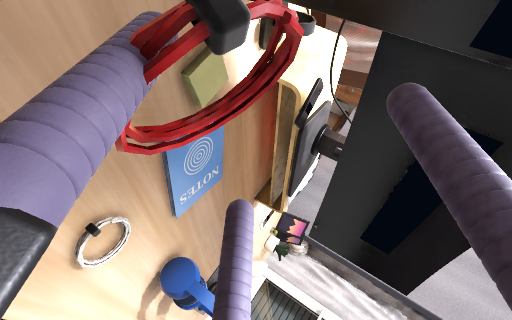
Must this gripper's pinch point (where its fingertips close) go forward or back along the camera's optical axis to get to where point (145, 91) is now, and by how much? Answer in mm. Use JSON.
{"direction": "back", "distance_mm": 61}

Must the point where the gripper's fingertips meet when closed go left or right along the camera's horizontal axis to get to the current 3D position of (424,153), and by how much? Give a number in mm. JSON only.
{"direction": "right", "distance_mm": 49}

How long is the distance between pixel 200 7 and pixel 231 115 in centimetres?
8.5

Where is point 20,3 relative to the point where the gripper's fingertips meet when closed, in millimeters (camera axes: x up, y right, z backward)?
(111, -200, -96)

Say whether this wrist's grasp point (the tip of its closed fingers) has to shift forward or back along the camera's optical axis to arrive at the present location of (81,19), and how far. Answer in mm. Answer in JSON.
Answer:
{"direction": "forward", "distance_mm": 140}

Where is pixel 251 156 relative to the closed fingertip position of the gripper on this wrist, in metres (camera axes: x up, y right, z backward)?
(-0.008, -0.019, -0.678)

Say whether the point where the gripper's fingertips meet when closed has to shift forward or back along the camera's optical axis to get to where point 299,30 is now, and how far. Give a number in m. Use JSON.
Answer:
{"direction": "back", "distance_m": 0.035}

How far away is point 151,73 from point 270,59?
0.080m

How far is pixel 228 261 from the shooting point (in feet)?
0.456

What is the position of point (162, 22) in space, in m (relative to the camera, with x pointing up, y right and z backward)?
(0.037, -0.025, -0.077)

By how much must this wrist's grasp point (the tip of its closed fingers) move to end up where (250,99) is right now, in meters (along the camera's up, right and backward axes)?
(0.014, -0.009, -0.015)

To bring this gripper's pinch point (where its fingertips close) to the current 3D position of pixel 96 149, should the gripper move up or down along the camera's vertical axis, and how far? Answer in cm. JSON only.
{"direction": "down", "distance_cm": 1.6}

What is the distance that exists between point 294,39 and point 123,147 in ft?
0.254

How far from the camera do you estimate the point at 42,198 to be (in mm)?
42

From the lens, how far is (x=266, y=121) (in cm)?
79.2

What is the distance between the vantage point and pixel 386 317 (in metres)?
1.683

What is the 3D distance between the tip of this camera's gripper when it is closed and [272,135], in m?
0.748

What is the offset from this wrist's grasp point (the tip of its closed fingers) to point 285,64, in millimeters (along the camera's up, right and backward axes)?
(26, 8, 6)

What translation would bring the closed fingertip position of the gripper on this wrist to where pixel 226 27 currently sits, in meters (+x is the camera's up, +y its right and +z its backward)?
(0.015, -0.014, 0.067)

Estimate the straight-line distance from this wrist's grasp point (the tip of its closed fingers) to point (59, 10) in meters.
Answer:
0.251
